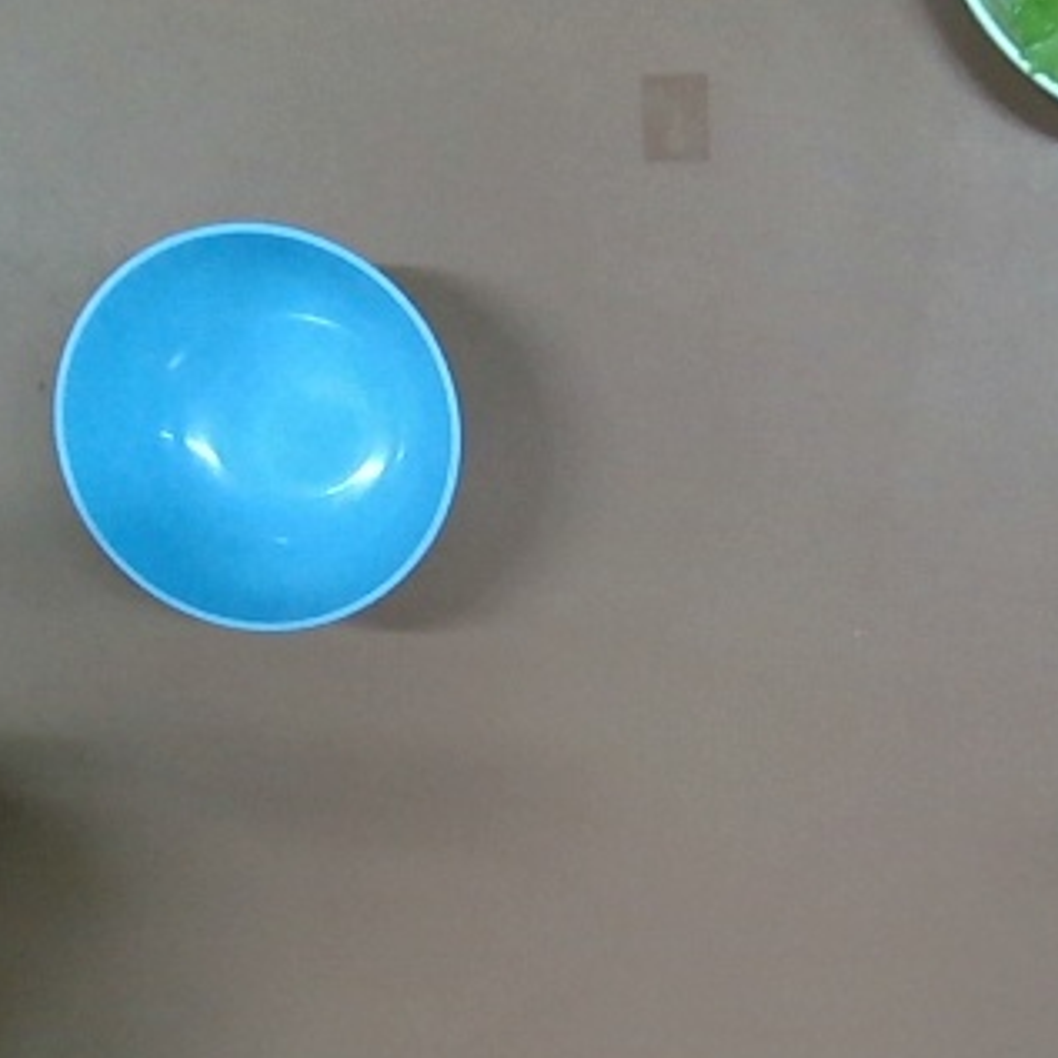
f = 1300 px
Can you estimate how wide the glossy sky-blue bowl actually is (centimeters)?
around 13.3 centimeters
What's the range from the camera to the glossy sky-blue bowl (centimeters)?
around 47.7 centimeters
